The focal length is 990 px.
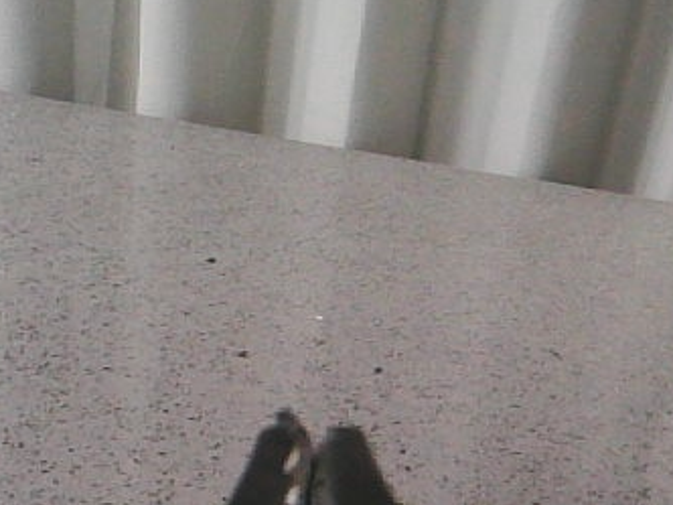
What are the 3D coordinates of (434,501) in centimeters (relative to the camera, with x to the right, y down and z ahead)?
(3.6, 9.0, 36.4)

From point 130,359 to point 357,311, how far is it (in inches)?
4.68

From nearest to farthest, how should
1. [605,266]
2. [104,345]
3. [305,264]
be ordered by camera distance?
[104,345]
[305,264]
[605,266]

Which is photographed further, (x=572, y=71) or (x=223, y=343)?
(x=572, y=71)

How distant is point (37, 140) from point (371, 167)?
222mm

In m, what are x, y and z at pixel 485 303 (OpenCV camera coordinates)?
(0.076, 0.026, 0.510)

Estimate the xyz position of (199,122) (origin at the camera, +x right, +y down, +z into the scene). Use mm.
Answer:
(-100, -95, 722)

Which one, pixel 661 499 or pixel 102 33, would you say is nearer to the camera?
pixel 661 499

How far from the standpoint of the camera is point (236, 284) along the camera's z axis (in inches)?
19.46

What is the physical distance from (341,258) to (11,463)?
230mm

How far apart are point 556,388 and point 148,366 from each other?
179 millimetres

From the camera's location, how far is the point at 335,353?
1.465 feet

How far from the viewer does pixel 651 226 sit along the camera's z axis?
0.637 m

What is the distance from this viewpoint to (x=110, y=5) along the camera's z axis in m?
0.699

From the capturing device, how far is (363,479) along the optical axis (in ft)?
0.321

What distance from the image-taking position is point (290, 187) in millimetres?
622

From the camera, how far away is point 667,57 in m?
0.664

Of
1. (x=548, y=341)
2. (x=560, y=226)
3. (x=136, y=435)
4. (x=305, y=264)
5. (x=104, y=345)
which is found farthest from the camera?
(x=560, y=226)

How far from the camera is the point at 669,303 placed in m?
0.538

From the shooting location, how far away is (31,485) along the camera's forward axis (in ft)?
1.124

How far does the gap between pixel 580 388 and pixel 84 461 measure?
0.220 meters

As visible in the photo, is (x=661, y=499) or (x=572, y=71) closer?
(x=661, y=499)

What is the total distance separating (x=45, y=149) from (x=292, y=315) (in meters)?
0.247
